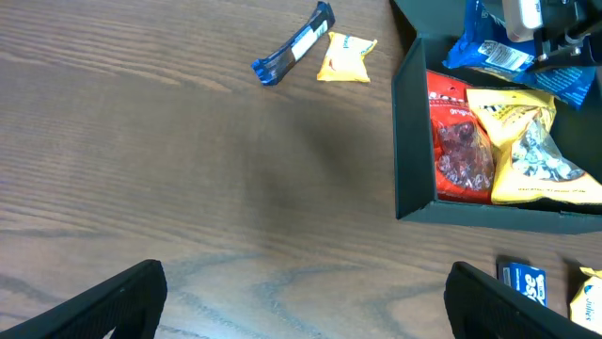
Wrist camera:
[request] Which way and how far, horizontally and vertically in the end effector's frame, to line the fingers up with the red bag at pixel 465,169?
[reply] right: 17 centimeters; down: 6 centimeters
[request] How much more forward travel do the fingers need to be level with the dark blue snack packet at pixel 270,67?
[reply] ~30 centimeters
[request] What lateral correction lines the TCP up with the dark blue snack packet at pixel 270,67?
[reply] left: 4 centimeters
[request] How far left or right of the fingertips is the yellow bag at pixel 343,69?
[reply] right: 5 centimeters
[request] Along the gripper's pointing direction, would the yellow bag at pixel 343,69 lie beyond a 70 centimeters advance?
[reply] no
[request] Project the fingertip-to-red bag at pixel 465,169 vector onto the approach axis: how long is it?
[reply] ~21 centimeters
